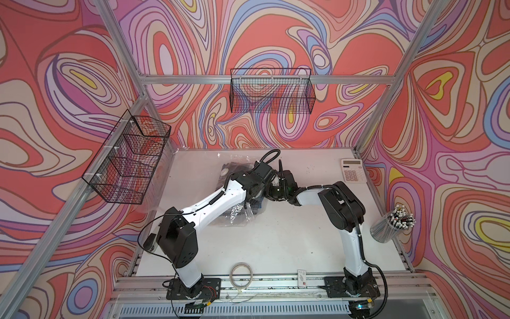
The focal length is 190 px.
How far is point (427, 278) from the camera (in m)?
0.770
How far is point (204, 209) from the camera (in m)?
0.485
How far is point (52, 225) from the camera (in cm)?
52.5
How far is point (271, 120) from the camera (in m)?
1.112
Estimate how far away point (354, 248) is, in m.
0.603
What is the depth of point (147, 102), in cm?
96.0
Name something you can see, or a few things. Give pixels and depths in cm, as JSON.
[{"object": "small white tag", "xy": [301, 274], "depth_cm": 76.9}, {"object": "white pink calculator", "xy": [353, 169], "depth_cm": 109.2}, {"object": "aluminium frame rail front", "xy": [300, 297], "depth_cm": 73.1}, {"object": "cup of pens", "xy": [394, 222], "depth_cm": 74.2}, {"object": "coiled white cable", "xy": [239, 287], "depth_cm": 74.0}]
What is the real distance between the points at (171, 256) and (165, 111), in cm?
83.5
